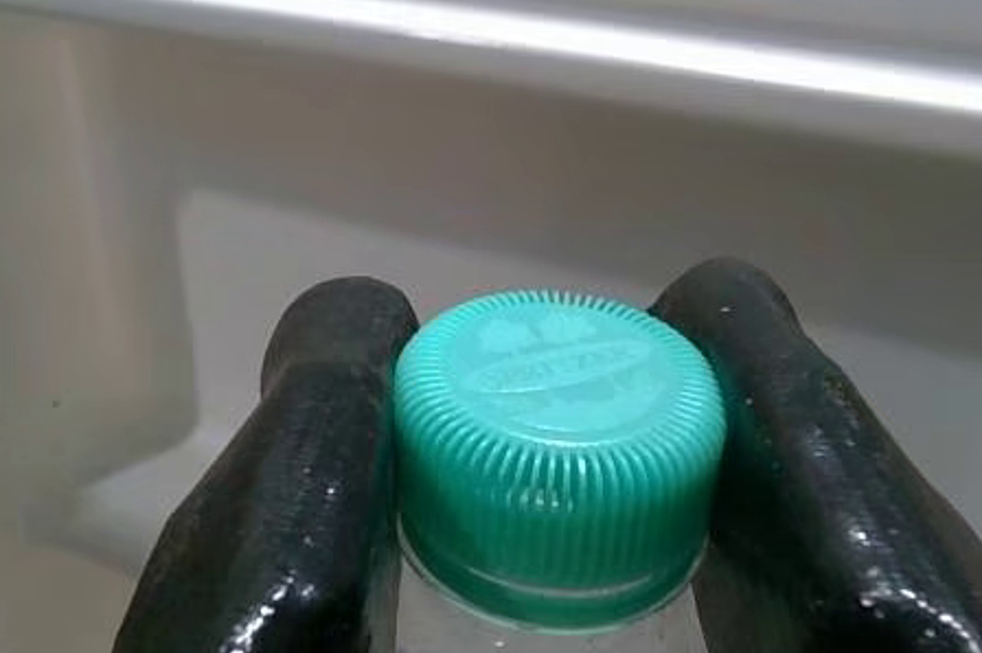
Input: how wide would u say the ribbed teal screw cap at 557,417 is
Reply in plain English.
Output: Width-wise, the ribbed teal screw cap at 557,417 comes in at 2.6 cm.
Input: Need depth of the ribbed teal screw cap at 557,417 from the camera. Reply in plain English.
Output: From where the picture was taken, the ribbed teal screw cap at 557,417 is about 7.2 cm away.
